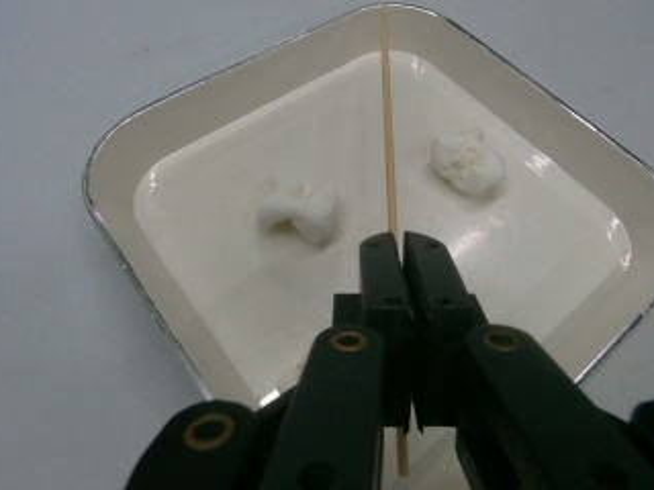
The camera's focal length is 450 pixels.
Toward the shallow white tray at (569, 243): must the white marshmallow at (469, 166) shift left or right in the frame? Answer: right
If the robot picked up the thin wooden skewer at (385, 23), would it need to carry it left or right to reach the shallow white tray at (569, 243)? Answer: right
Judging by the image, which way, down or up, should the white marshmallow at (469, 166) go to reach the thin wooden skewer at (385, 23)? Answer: up
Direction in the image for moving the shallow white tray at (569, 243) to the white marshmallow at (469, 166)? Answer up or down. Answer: up
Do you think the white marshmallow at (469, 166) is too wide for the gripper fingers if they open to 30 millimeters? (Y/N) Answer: N
